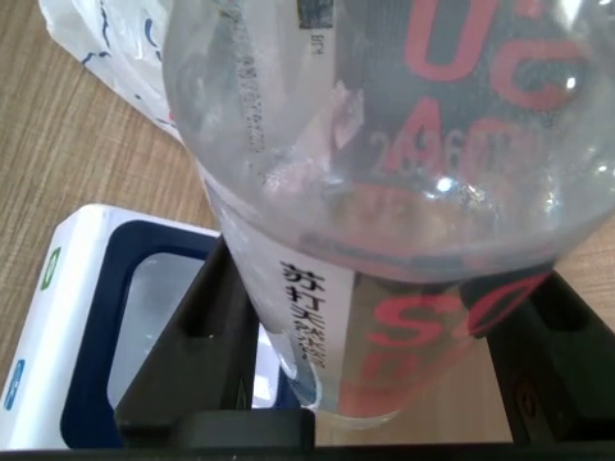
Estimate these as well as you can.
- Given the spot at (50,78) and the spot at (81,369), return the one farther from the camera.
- I think the spot at (50,78).
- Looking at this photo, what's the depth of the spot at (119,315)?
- 193 mm, roughly.
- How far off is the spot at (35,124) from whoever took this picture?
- Approximately 203 mm.
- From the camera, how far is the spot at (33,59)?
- It's about 209 mm away.
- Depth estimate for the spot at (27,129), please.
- Roughly 201 mm from the viewpoint.
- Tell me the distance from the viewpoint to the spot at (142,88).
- Around 217 mm.
